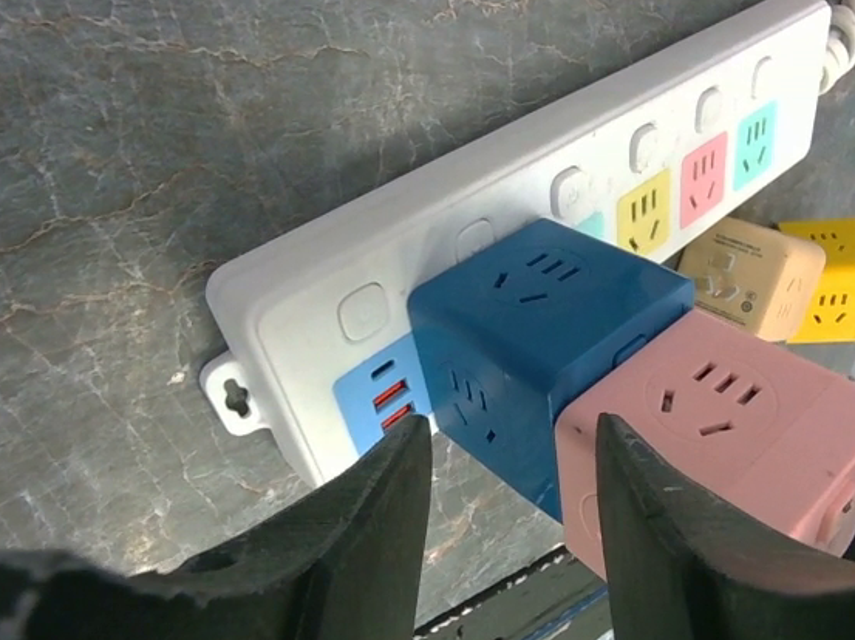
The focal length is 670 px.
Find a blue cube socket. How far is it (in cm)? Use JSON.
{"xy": [548, 308], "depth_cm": 17.9}
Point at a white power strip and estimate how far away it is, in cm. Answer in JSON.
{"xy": [309, 296], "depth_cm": 17.0}
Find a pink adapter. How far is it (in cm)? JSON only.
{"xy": [770, 430], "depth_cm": 15.1}
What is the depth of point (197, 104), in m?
0.161
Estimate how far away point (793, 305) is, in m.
0.352
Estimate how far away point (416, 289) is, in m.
0.193
